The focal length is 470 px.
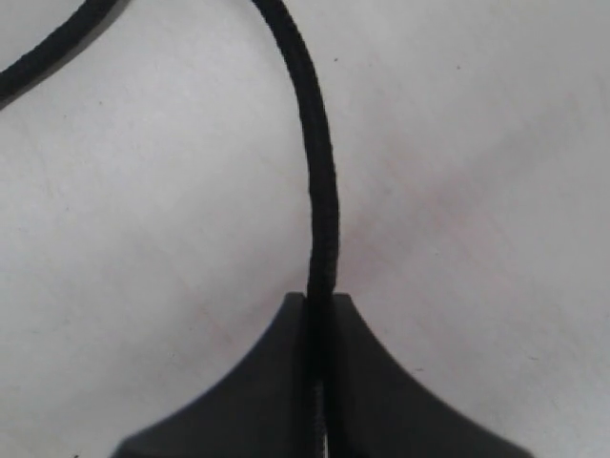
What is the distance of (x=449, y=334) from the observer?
17.0cm

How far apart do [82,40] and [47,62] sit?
0.012 metres

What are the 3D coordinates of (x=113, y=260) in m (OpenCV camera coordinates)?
(-0.062, 0.016, 0.155)

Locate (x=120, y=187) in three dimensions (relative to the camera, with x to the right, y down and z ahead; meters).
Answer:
(-0.059, -0.007, 0.151)

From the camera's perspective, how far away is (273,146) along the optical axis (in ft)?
0.503

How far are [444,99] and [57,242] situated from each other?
0.440 feet

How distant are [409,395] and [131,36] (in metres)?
0.128

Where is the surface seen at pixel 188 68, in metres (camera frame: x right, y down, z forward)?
(-0.036, -0.044, 0.147)

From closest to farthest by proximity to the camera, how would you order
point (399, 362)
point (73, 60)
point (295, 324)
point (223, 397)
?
1. point (223, 397)
2. point (295, 324)
3. point (73, 60)
4. point (399, 362)

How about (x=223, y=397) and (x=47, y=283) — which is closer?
(x=223, y=397)

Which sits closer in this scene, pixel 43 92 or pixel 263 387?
pixel 263 387

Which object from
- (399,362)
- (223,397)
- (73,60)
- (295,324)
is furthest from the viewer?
(399,362)

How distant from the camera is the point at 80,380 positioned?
0.160 m

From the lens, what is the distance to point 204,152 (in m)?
0.152

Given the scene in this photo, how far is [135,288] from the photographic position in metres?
0.157

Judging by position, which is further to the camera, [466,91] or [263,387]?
[466,91]

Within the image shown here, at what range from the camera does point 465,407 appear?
0.175 metres

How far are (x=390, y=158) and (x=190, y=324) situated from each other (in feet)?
0.289

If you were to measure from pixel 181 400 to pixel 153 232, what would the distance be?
0.060 m

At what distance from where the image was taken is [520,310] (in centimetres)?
17.1

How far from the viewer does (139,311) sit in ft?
0.519

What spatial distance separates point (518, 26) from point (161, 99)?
0.385 feet

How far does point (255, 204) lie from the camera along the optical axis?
0.156 meters
